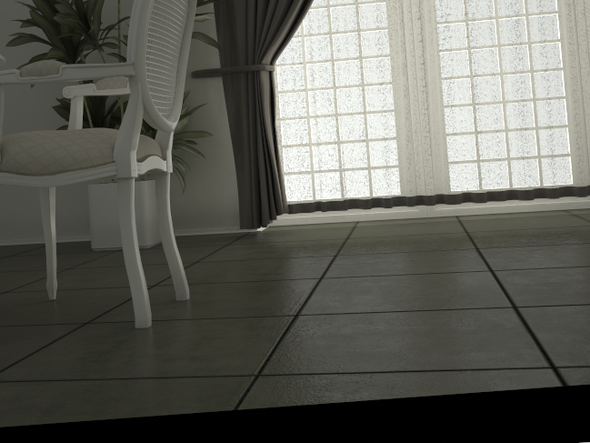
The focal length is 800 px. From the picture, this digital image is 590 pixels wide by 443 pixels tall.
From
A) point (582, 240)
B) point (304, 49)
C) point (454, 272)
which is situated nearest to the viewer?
point (454, 272)

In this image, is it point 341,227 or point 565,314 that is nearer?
point 565,314

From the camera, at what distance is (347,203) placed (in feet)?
15.2

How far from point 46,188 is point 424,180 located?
7.85 ft

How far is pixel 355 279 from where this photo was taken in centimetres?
281

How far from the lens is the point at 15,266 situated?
3.85 metres

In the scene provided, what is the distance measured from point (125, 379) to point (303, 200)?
2983 millimetres

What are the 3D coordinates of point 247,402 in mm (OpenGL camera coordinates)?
(-87, -329, -1532)

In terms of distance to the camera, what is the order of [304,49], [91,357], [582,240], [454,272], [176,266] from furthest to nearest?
1. [304,49]
2. [582,240]
3. [454,272]
4. [176,266]
5. [91,357]

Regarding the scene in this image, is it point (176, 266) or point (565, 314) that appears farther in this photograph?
point (176, 266)

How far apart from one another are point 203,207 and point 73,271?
138 centimetres

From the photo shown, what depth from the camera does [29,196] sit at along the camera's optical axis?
195 inches

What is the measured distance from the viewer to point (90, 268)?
11.8ft

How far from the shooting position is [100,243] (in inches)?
170

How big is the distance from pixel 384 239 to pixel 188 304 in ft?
5.13

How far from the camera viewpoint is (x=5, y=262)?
406 cm

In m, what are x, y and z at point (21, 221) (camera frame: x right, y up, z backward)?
(-1.70, 0.00, -4.99)

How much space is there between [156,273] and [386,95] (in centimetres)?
191

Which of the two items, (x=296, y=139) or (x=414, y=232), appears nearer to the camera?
(x=414, y=232)

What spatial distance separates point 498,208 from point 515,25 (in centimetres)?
110

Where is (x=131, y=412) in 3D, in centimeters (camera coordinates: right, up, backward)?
(-30, -34, -152)

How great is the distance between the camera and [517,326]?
198cm

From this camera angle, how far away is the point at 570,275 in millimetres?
2619
